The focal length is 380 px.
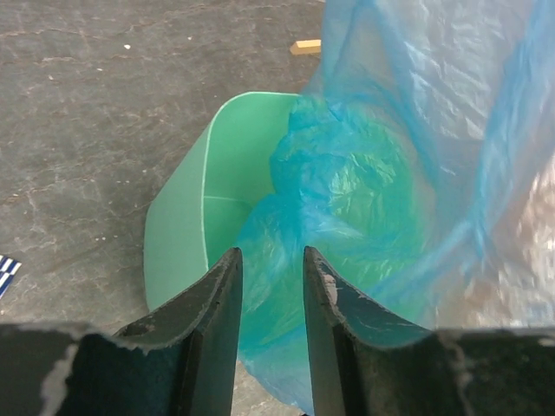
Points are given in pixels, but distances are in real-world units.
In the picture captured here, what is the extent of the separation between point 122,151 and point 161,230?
16.5 centimetres

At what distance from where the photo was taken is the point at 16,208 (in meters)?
0.407

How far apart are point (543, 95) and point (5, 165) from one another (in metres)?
0.488

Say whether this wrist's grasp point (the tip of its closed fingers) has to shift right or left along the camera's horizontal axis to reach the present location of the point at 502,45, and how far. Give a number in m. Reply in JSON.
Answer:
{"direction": "right", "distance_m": 0.116}

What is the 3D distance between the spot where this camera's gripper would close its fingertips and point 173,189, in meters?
0.221

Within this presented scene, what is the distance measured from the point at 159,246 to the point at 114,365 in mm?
351

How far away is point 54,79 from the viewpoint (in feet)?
1.495

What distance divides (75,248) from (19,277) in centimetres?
6.1

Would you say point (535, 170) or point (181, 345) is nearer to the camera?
point (181, 345)

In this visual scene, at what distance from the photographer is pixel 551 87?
182mm

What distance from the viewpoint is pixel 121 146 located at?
0.480 metres

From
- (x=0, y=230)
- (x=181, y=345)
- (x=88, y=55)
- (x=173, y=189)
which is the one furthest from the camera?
(x=88, y=55)

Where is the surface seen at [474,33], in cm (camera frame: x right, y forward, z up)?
(10.1, 19.1, 8.9)

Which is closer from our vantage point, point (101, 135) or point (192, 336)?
point (192, 336)

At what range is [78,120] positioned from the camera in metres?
0.460

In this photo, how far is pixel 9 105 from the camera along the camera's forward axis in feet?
1.392

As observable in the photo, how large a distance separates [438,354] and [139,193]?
48.6cm

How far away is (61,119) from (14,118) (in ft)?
0.155

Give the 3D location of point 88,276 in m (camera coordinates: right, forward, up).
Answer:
(-0.217, 0.429, -0.080)

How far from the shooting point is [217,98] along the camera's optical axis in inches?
22.43

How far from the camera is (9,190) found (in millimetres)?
407

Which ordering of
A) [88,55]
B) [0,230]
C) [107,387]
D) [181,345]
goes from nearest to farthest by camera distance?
[107,387]
[181,345]
[0,230]
[88,55]

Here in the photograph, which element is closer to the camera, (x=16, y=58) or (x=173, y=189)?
(x=173, y=189)

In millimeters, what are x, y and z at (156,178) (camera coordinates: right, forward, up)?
(-160, 495, 39)

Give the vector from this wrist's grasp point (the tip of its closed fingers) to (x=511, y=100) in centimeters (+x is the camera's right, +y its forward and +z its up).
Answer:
(12.0, 3.9, 7.3)

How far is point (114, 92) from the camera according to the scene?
19.34 inches

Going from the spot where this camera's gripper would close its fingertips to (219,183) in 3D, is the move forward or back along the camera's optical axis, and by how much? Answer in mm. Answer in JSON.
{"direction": "forward", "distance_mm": 344}
